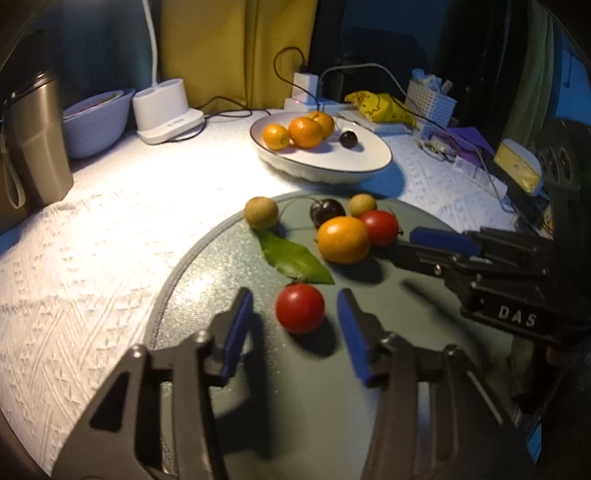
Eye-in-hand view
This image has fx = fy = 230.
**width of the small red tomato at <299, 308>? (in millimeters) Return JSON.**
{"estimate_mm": 26}

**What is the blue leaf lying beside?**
The leaf is green, and it's beside small round fruits.

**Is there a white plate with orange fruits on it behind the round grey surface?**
Yes, there is.

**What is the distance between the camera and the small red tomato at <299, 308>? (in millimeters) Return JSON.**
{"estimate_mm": 109}

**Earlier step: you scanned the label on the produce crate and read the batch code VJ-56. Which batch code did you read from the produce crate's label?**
The batch code I read was VJ-56.

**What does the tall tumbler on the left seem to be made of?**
It seems to be made of metal, probably stainless steel.

